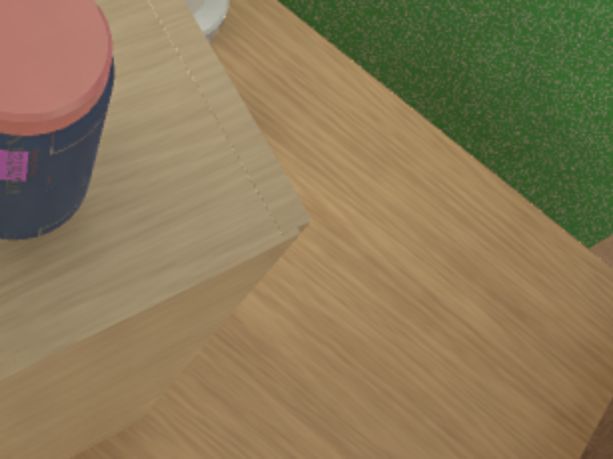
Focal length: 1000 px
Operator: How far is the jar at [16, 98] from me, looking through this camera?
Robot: About 34.0 cm.
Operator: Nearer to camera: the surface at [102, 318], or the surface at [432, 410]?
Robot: The surface at [102, 318].
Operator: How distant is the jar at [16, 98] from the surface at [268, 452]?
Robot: About 76.1 cm.
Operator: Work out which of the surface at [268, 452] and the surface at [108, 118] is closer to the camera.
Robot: The surface at [108, 118].
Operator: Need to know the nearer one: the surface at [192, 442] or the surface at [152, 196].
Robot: The surface at [152, 196].
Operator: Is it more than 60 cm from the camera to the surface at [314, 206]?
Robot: Yes.
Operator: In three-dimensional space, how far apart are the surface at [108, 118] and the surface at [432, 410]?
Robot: About 72.0 cm.
